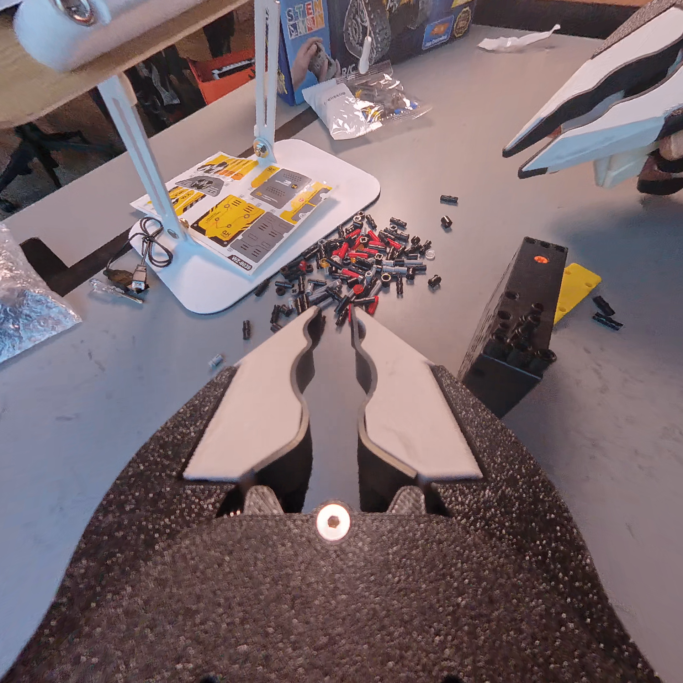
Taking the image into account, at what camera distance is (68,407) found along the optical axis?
20.7 centimetres

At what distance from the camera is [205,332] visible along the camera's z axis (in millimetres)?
228

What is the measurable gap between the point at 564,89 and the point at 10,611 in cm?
44.0

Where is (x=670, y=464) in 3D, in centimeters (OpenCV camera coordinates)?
(17.9, 6.7, 15.6)

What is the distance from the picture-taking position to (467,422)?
0.08 m

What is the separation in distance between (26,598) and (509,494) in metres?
0.25

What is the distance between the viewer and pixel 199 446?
7.0cm

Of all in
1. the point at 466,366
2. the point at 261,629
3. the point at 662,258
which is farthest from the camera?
the point at 662,258

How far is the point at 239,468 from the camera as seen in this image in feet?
0.21

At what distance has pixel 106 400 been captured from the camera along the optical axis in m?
0.21

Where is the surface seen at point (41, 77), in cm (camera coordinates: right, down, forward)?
(-11.3, -9.9, 10.8)

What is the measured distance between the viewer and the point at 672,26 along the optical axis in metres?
0.16

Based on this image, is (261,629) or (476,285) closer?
(261,629)

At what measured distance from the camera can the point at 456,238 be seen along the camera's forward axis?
0.828 feet

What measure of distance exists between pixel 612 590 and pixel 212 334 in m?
0.28

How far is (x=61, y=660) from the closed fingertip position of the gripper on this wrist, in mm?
133

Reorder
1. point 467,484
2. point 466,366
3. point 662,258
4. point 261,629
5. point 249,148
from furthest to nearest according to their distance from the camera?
point 249,148 > point 662,258 > point 466,366 > point 467,484 > point 261,629

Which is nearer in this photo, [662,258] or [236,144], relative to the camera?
[662,258]

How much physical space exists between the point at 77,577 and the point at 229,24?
2708 mm

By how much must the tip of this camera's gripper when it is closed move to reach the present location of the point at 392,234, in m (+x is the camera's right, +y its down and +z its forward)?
(0.045, -0.081, 0.103)

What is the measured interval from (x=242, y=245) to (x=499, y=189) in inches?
9.87

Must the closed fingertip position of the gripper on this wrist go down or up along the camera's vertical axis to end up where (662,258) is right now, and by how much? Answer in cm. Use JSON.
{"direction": "up", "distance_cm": 5.0}

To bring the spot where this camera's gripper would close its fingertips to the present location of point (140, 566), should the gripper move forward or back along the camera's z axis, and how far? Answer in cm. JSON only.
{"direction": "back", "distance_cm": 10.4}

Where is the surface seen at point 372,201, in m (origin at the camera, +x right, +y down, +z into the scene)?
(0.031, -0.139, 0.285)

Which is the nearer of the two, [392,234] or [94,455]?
[94,455]

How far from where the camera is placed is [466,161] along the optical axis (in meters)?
0.30

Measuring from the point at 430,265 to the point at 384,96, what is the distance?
270 mm
